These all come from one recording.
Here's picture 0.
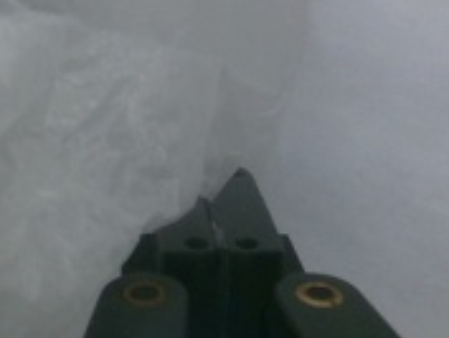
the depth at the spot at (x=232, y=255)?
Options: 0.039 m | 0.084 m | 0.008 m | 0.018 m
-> 0.084 m
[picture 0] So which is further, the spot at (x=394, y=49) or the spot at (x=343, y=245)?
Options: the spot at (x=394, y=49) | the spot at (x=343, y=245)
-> the spot at (x=394, y=49)
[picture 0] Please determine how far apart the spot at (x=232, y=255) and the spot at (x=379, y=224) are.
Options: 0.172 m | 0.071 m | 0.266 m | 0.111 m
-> 0.071 m
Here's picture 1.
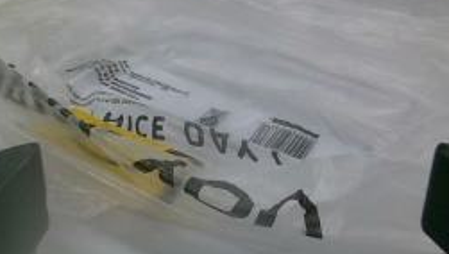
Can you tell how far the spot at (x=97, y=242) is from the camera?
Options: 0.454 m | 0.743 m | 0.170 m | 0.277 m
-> 0.170 m
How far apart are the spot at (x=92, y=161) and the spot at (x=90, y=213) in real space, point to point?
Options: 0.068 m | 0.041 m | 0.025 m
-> 0.025 m
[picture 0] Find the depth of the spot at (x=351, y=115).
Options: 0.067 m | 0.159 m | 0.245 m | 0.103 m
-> 0.159 m
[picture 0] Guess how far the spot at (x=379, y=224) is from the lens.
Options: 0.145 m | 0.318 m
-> 0.145 m
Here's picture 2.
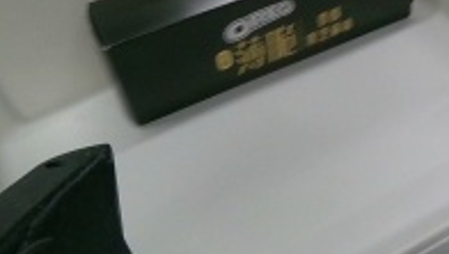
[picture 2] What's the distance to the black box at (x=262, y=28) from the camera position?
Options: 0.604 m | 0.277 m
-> 0.277 m
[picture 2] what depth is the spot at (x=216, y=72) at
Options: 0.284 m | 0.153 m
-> 0.284 m
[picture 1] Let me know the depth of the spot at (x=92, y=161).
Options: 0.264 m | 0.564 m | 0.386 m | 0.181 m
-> 0.181 m
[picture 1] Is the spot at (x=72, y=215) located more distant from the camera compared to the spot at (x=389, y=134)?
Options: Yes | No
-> No
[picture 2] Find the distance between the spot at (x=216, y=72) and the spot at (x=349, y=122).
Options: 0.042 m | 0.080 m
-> 0.080 m
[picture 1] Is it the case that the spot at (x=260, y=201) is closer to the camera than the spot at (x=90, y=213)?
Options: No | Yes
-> Yes
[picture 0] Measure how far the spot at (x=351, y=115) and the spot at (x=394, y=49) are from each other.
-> 0.024 m
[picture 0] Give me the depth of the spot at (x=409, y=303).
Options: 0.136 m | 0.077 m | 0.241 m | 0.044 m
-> 0.136 m
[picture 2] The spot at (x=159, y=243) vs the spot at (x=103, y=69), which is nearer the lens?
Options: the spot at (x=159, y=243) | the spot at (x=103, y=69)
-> the spot at (x=159, y=243)
